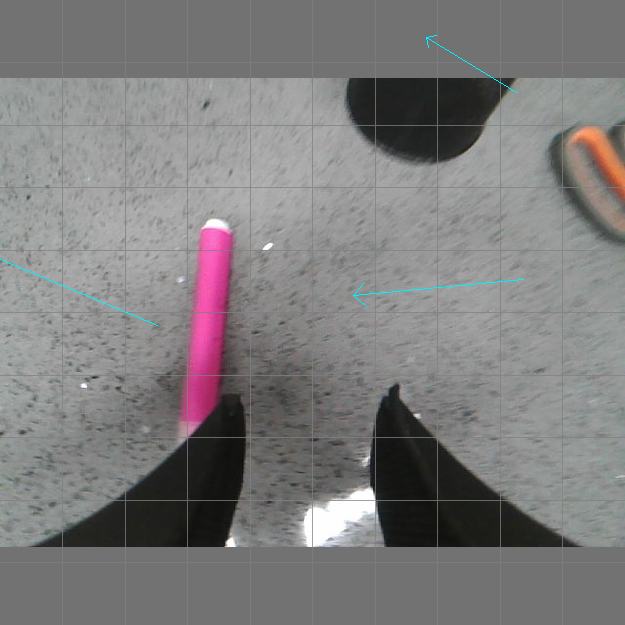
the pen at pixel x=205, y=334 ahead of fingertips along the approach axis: 11cm.
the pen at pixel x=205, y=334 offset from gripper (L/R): Left: 5cm.
